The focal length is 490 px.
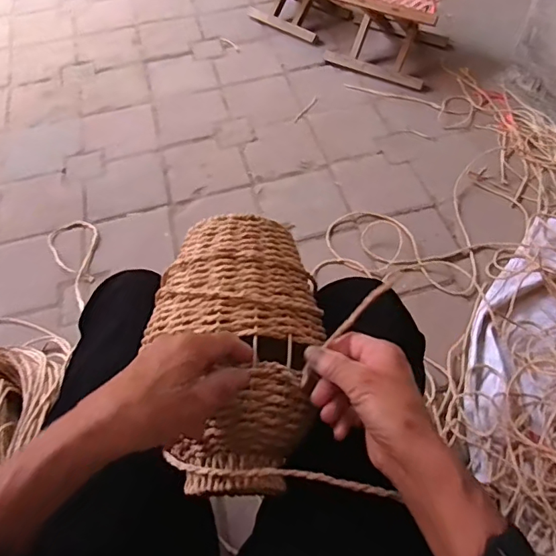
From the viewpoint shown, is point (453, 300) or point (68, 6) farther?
point (68, 6)

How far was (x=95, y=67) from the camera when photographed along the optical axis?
153.3cm

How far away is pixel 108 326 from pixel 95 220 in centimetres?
75.5

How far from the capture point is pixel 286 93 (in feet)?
4.606

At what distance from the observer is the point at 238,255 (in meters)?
0.470

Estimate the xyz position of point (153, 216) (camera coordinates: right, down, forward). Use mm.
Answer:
(-295, -152, 1187)

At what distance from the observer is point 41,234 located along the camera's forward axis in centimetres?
116.3

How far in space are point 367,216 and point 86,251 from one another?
646mm

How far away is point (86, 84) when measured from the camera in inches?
58.75

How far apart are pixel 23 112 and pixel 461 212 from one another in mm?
1263

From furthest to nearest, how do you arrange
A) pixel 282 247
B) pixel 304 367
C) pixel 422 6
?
pixel 422 6 → pixel 282 247 → pixel 304 367

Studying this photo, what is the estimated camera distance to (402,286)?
107.0cm

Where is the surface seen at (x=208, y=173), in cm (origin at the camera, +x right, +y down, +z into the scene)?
(-17.7, -27.3, 125.4)

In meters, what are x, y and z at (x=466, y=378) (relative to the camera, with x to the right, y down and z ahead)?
(0.358, 0.186, 0.947)

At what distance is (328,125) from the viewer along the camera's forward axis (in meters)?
1.333

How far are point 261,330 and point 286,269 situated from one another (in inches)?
3.12

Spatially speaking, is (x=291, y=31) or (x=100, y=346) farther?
(x=291, y=31)

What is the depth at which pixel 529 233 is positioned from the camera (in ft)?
3.700

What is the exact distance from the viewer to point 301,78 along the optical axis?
1446mm

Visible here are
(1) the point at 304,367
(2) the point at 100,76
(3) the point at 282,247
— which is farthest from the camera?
(2) the point at 100,76

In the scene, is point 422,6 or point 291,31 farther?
point 291,31

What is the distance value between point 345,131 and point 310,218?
332mm

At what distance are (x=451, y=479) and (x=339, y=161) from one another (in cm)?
101.7
